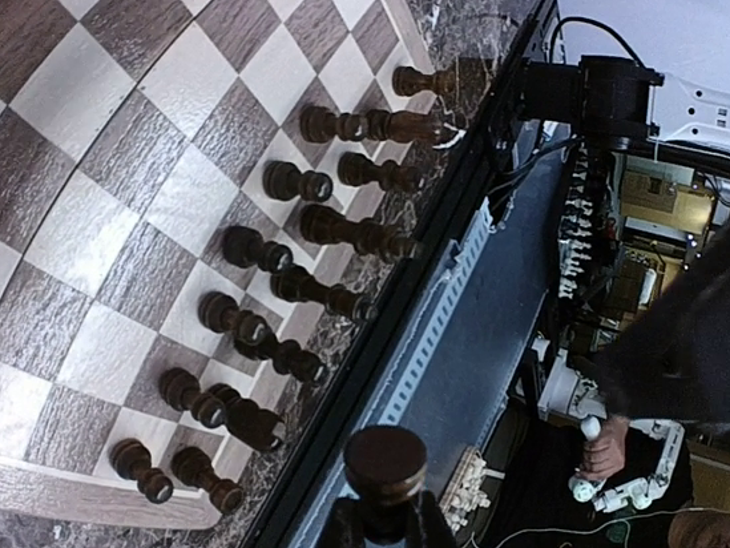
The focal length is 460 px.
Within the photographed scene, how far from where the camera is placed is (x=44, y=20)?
8.8 cm

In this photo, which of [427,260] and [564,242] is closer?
[427,260]

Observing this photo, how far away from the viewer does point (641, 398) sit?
0.299 ft

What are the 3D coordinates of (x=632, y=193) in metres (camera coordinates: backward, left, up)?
(-3.268, -2.190, 0.658)

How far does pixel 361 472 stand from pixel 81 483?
125 millimetres

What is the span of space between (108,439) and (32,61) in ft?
0.415

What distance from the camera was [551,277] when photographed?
2.606 feet

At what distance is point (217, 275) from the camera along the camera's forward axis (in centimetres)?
16.9

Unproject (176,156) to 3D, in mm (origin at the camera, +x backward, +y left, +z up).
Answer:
(-140, 63, 39)

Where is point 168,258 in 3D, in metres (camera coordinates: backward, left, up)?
(-0.148, 0.068, 0.005)

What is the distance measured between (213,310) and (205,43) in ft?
0.312

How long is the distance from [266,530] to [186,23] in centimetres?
30.0

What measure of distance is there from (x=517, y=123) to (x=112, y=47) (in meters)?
0.415

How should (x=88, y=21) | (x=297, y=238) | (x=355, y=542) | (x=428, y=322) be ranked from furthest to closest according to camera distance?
(x=428, y=322)
(x=297, y=238)
(x=88, y=21)
(x=355, y=542)

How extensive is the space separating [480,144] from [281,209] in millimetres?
273

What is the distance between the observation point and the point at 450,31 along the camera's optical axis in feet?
1.017

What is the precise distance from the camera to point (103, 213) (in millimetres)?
123

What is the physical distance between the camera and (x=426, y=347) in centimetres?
40.4

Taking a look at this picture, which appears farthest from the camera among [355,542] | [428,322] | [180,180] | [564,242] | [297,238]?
[564,242]

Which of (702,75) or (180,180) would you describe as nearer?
(180,180)

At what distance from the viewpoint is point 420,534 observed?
0.238ft

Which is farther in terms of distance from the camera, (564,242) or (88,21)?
(564,242)

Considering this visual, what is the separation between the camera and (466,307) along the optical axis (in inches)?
18.01
